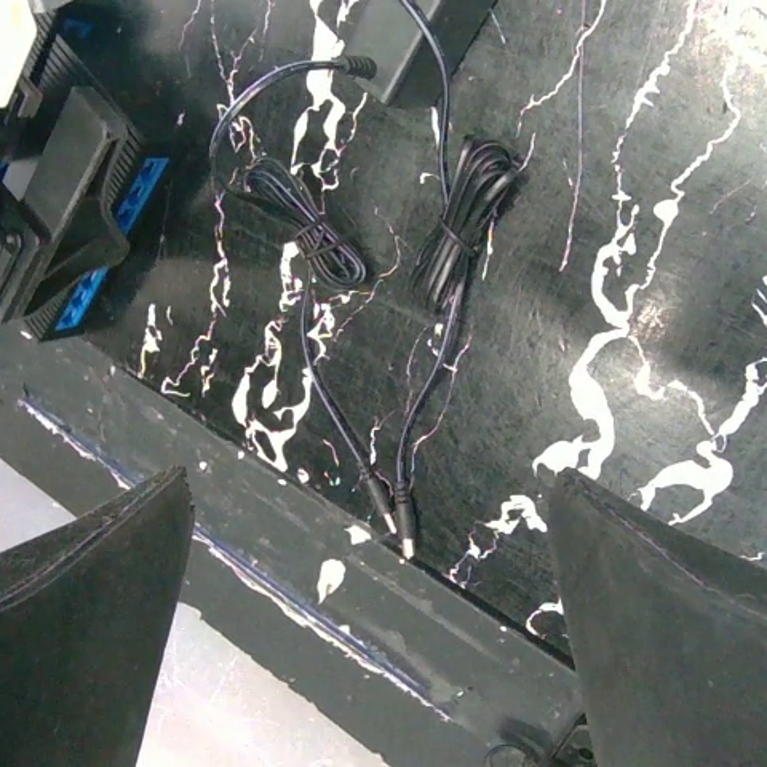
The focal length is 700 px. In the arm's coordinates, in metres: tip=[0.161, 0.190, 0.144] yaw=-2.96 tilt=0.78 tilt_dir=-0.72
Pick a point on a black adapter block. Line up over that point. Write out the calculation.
Black adapter block: pixel (382, 39)
Spot straight below the gripper: (537, 349)
Offset right in the image: about -0.045 m
Offset up in the image: about 0.104 m
Image right, in the arm's axes = (cos(yaw), sin(yaw)) = (cos(-2.96), sin(-2.96)) = (-0.984, -0.181)
Image up, in the arm's axes = (-sin(yaw), cos(yaw)) = (0.181, -0.984)
Move = offset right * image right + offset up * image up = -0.045 * (-0.984, -0.181) + 0.104 * (0.181, -0.984) = (0.063, -0.094) m
Target = tip + move = (0.161, 0.190) + (0.063, -0.094) = (0.224, 0.096) m
Distance to move = sqrt(0.063^2 + (-0.094)^2) = 0.113 m
Lined up before the move (within 0.02 m)? 0.113 >= 0.02, so no
